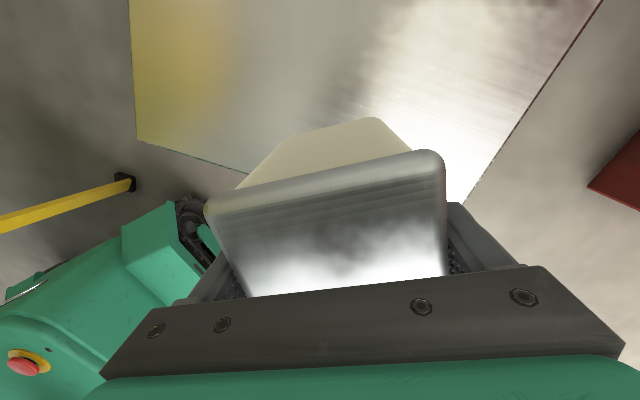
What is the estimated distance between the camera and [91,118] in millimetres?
391

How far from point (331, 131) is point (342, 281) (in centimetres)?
10.3

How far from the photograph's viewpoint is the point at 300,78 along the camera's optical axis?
0.873 feet

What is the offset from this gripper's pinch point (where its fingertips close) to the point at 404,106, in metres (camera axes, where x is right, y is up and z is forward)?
(0.085, 0.113, 0.118)

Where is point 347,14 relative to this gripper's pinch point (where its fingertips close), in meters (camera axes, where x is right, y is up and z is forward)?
(0.016, 0.192, 0.084)

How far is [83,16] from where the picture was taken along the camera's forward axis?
12.83 inches

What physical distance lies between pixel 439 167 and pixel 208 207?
0.083m

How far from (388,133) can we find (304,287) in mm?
85

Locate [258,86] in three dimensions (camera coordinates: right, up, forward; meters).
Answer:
(-0.071, 0.131, 0.274)

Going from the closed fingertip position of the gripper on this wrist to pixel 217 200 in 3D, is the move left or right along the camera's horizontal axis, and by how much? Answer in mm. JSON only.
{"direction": "left", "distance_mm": 51}

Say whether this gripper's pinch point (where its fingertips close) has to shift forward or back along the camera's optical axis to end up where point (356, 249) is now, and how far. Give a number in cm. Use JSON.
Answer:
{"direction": "back", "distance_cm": 6.1}

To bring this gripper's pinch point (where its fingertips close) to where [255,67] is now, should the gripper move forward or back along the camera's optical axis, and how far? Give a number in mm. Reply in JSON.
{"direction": "forward", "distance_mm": 113}

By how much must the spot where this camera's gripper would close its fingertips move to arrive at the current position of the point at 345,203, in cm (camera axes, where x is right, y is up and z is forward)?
(-0.3, 0.5, -6.9)

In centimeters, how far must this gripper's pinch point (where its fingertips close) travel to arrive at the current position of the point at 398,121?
17.9

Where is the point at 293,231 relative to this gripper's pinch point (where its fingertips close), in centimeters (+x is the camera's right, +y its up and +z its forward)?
(-2.2, -0.5, -6.2)

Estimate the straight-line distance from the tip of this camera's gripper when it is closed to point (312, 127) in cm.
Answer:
16.9

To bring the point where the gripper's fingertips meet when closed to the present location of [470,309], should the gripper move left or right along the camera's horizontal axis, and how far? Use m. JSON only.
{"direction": "right", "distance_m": 0.020}

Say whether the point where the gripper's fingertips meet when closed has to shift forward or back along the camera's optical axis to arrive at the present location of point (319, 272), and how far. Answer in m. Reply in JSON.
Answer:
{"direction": "back", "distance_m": 0.054}

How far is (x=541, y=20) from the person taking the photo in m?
0.226

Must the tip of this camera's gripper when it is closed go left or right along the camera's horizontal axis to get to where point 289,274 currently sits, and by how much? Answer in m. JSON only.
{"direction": "left", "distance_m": 0.025}
